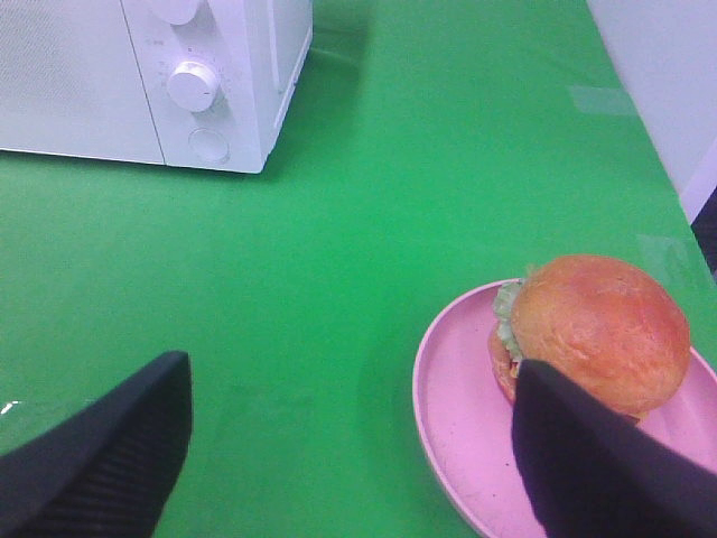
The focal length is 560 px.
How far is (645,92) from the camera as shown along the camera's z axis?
0.633 metres

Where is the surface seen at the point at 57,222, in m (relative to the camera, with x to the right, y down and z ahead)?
(-0.261, -0.023, 0.490)

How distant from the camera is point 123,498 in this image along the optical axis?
0.085 meters

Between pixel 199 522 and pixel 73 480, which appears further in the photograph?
pixel 199 522

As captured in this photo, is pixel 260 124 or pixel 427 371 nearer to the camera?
pixel 427 371

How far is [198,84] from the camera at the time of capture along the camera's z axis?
44.0 cm

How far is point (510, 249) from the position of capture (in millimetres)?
483

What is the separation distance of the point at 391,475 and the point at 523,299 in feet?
0.444

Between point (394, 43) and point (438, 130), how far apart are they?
19.2 cm

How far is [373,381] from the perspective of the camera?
1.283 ft

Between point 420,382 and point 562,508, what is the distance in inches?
10.61

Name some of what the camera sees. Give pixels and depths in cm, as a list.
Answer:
- burger (594, 330): 30.4 cm
- pink plate (448, 416): 36.7 cm

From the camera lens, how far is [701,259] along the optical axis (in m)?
0.482

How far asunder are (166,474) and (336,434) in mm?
274

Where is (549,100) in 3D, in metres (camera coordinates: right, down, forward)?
(0.218, -0.170, 0.645)

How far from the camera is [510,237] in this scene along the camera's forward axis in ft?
1.621

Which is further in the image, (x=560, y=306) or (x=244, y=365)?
(x=244, y=365)

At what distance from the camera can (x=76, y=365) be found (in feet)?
1.295
